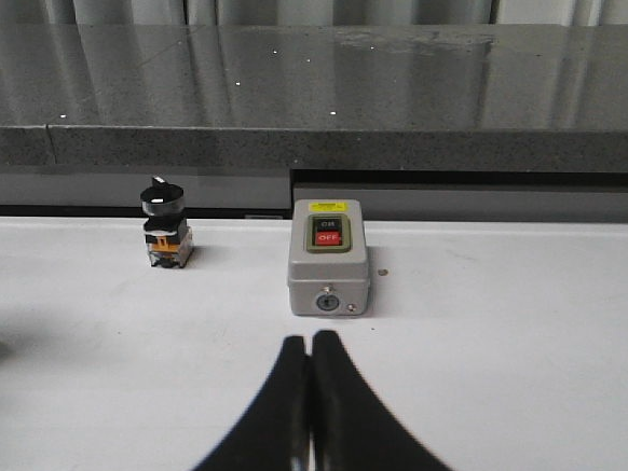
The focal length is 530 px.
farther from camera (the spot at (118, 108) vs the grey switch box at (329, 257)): The spot at (118, 108)
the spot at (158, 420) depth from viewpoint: 0.314 meters
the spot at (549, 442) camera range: 0.300 meters
